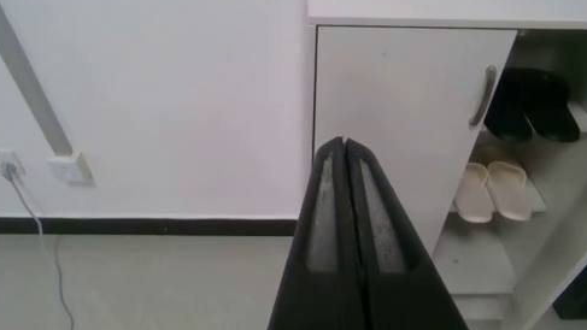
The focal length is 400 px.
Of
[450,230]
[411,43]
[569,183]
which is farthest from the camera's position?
[450,230]

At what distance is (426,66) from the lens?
484mm

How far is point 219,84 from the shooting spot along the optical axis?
823mm

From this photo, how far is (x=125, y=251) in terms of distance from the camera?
111.7 centimetres

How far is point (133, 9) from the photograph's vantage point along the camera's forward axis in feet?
2.376

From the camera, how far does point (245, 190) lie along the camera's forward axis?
1.033 m

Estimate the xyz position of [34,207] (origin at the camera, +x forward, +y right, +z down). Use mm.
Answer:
(1091, -691, 115)

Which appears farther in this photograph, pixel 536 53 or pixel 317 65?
pixel 536 53

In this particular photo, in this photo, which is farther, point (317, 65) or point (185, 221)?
point (185, 221)

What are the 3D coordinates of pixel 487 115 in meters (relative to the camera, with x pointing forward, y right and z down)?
(0.641, 0.319, -0.082)

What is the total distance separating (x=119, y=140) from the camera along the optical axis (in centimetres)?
92.6

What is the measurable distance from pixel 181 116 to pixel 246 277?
17.99 inches

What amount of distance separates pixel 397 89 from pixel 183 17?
436 millimetres

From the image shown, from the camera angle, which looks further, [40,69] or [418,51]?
[40,69]

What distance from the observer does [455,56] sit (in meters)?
0.475

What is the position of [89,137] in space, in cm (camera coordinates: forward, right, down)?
(92.5, -46.2, -6.1)

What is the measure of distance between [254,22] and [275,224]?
57.1 cm

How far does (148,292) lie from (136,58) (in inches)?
23.31

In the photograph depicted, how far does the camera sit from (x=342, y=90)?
50.2 centimetres

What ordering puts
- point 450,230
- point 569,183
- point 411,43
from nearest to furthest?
point 411,43 → point 569,183 → point 450,230

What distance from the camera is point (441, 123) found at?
0.543m

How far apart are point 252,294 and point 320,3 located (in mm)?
777

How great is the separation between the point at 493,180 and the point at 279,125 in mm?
474
